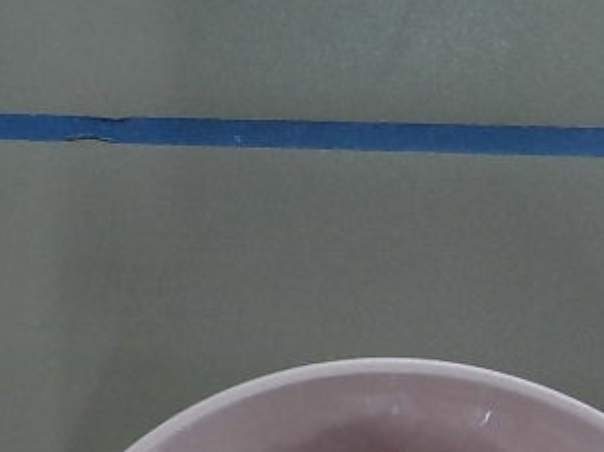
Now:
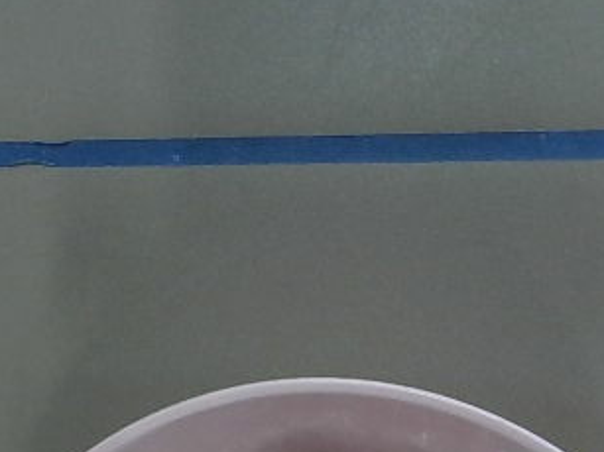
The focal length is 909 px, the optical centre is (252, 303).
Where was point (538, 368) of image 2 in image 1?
[596, 366]
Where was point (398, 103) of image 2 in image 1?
[465, 93]
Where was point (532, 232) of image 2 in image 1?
[595, 229]
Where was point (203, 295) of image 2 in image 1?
[260, 278]
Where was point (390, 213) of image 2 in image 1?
[452, 203]
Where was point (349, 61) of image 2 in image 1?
[416, 50]
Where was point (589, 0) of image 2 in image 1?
out of view
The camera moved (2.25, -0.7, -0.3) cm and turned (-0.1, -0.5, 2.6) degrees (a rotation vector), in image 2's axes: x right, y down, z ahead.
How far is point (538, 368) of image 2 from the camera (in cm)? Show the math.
Same point in image 1: (596, 366)
Lens distortion: small
Corrected for the turn = (596, 366) rotated by (0.1, 0.5, -2.6) degrees = (608, 349)
Disparity in x = 608 - 538 = 70 px
Pixels from centre = 608 - 252 = 356 px
Depth = (focal length · move right - pixels from centre · move ahead) / disparity = (909 · 2.25 - 356 · (-0.3)) / 70 = (2045.25 - (-106.8)) / 70 = 2152.05 / 70 = 30.7 cm
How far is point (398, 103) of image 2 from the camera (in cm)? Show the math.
Same point in image 1: (465, 93)
Lens distortion: small
Corrected for the turn = (465, 93) rotated by (0.1, 0.5, -2.6) degrees = (464, 81)
Disparity in x = 464 - 398 = 66 px
Pixels from centre = 464 - 252 = 212 px
Depth = (focal length · move right - pixels from centre · move ahead) / disparity = (909 · 2.25 - 212 · (-0.3)) / 66 = (2045.25 - (-63.6)) / 66 = 2108.85 / 66 = 32.0 cm
